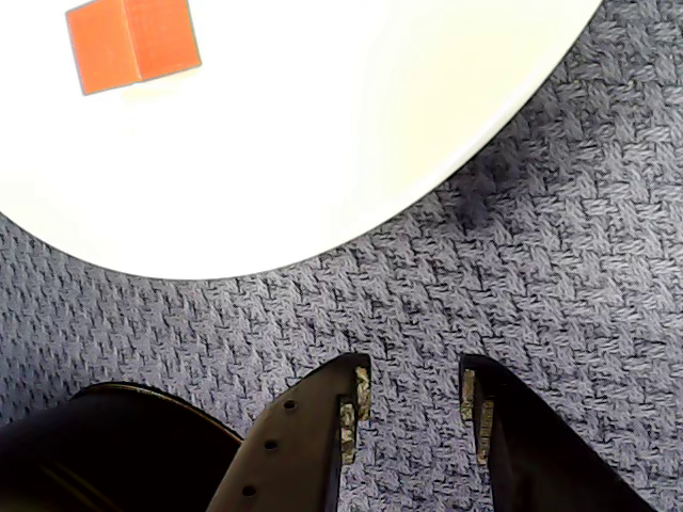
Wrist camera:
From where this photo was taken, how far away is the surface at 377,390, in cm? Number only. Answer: 15.0
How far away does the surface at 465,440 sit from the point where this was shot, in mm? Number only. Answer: 143
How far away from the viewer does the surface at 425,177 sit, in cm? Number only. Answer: 10.3
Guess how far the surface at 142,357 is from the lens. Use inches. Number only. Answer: 7.5
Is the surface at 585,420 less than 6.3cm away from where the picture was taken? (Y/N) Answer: N
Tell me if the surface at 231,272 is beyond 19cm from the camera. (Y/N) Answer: N
